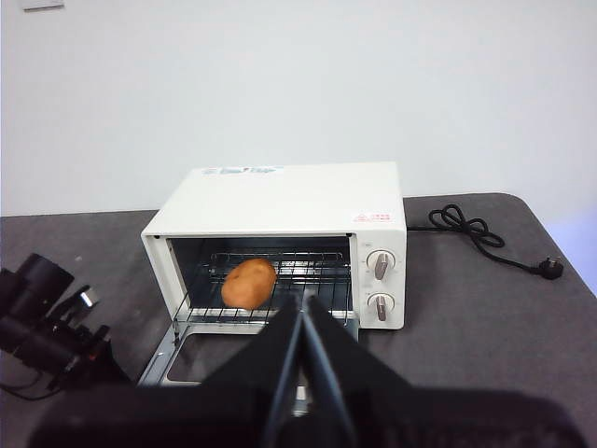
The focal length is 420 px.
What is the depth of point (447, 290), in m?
0.730
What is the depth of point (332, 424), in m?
0.084
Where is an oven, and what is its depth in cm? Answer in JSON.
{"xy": [290, 196], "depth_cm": 63.4}
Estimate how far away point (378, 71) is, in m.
0.863
